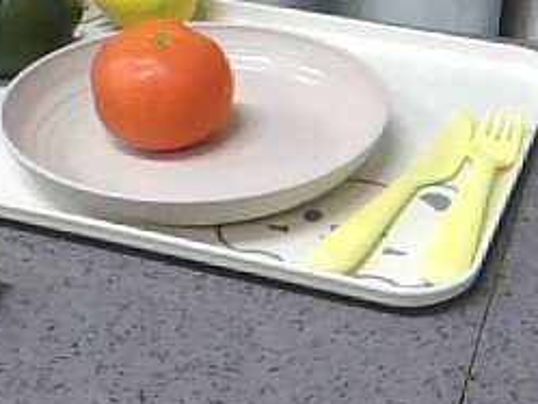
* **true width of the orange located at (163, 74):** 7.0 cm
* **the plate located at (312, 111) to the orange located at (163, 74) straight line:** 10.1 cm
